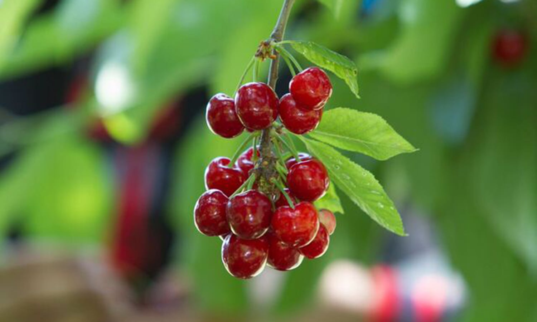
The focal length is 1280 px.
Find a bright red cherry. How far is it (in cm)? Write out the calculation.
Position in the image: (244, 256)
Edges: (222, 255), (267, 256)
Size in the image = √((267 − 222)² + (256 − 255)²) = 45 px
Real size ≈ 2.1 cm
Distance from the camera = focal length × real size ÷ size in the image = 1280 × 2.1 ÷ 45 = 59.7 cm
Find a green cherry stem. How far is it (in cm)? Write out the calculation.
Position in the image: (245, 72)
Edges: (233, 95), (254, 55)
Size in the image = √((254 − 233)² + (95 − 55)²) = 45 px
Real size ≈ 2.1 cm
Distance from the camera = focal length × real size ÷ size in the image = 1280 × 2.1 ÷ 45 = 59.7 cm
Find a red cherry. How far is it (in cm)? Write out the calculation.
Position in the image: (249, 214)
Edges: (245, 239), (253, 190)
Size in the image = √((253 − 245)² + (239 − 190)²) = 50 px
Real size ≈ 2.3 cm
Distance from the camera = focal length × real size ÷ size in the image = 1280 × 2.3 ÷ 50 = 58.9 cm
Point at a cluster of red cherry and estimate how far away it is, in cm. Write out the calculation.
Position in the image: (253, 208)
Edges: (255, 275), (295, 76)
Size in the image = √((295 − 255)² + (275 − 76)²) = 203 px
Real size ≈ 9.4 cm
Distance from the camera = focal length × real size ÷ size in the image = 1280 × 9.4 ÷ 203 = 59.3 cm
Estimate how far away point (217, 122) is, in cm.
60.4
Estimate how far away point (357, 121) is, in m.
0.596
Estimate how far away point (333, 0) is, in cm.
66.2
